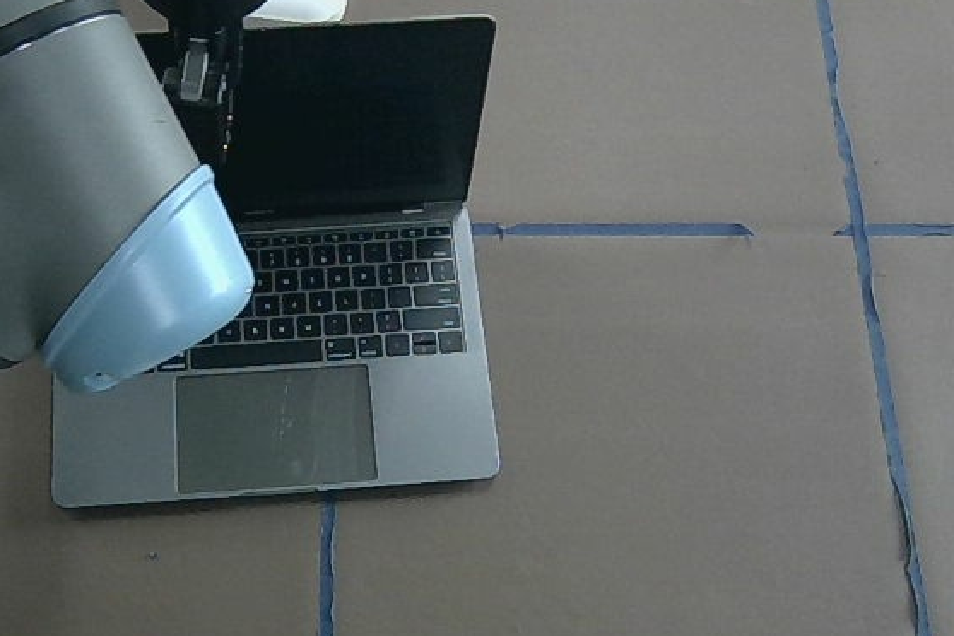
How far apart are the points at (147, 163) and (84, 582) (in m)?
0.491
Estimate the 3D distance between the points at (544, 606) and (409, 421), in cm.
15.5
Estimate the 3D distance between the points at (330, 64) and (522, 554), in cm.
42.5
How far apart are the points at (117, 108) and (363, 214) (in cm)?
53.1
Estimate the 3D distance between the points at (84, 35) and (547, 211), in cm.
58.2
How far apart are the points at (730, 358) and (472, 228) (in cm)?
21.0
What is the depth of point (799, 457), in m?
0.840
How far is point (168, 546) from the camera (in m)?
0.813
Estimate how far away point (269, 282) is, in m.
0.866
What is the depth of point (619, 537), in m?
0.818
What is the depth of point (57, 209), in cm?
36.3
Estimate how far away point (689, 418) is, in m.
0.851
